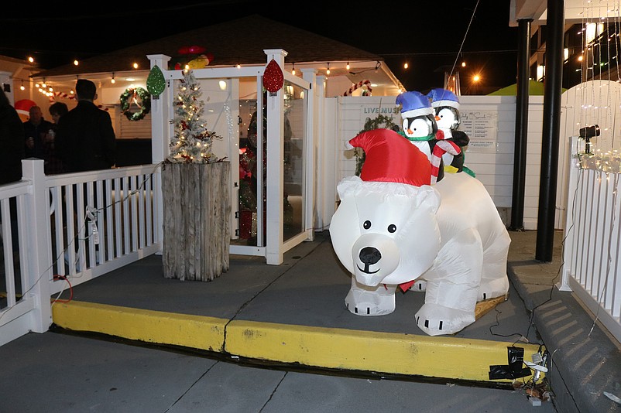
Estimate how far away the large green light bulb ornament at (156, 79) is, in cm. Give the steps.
Edge pixels: (156, 65), (156, 98)
Real size: about 38.8 cm
Apparent size = 98 - 65 = 33 px
Focal length: about 520 px
Depth = focal length * real size / apparent size = 520 * 38.8 / 33 = 611.4 cm
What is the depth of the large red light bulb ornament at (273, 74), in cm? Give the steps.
Edge pixels: (272, 59), (272, 93)
Real size: about 37.7 cm
Apparent size = 93 - 59 = 34 px
Depth = focal length * real size / apparent size = 520 * 37.7 / 34 = 576.6 cm
